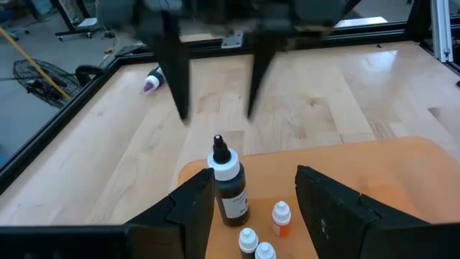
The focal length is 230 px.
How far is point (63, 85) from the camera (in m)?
1.662
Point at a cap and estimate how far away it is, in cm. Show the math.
Position in the image: (248, 240)
Edge pixels: (238, 240), (257, 240)
Size in the image = 257 − 238 = 19 px
Actual size ≈ 1.6 cm
Distance from the camera = focal length × actual size ÷ size in the image = 230 × 1.6 ÷ 19 = 19.4 cm
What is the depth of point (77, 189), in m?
0.323
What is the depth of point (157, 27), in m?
0.174
